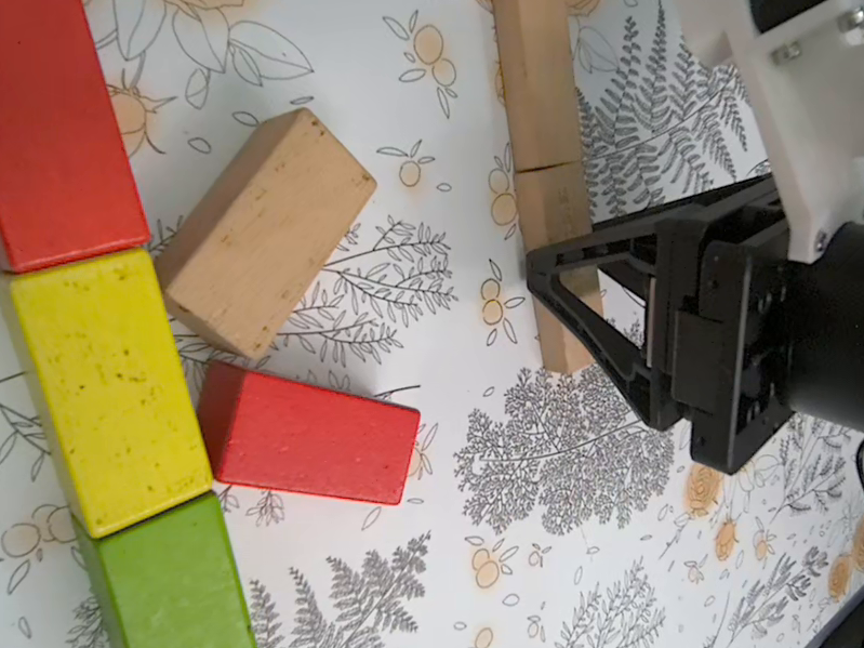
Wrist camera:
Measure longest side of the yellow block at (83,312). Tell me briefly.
It comes to about 5.9 cm.
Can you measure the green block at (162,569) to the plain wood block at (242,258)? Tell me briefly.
Approximately 7.5 cm.
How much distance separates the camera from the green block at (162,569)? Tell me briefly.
It's 17.9 cm away.
